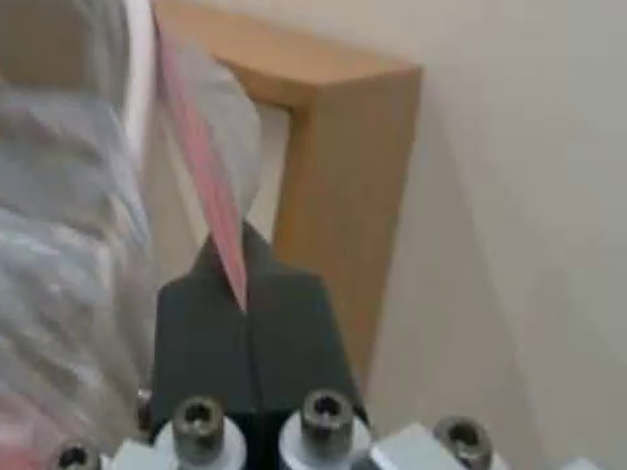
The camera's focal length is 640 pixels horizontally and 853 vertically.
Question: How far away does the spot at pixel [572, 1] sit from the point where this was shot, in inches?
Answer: 25.3in

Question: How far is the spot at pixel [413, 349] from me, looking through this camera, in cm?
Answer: 74.9cm

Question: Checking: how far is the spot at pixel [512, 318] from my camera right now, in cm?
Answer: 70.8cm

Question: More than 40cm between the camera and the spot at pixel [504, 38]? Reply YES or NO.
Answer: YES

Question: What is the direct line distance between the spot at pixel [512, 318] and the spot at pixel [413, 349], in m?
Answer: 0.105m

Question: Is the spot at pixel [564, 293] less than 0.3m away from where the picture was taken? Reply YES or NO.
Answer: NO

